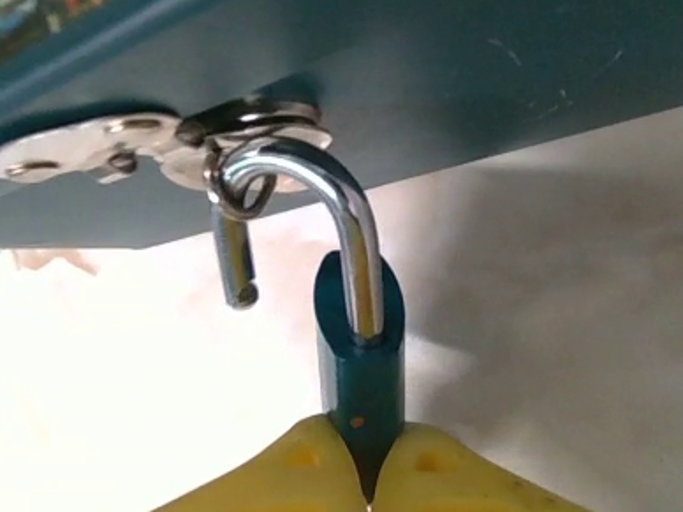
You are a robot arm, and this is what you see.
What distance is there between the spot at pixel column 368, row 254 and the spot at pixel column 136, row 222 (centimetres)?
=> 6.3
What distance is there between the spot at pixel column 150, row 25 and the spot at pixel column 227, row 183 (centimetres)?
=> 3.0
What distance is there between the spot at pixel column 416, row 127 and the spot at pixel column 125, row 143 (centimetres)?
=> 3.7
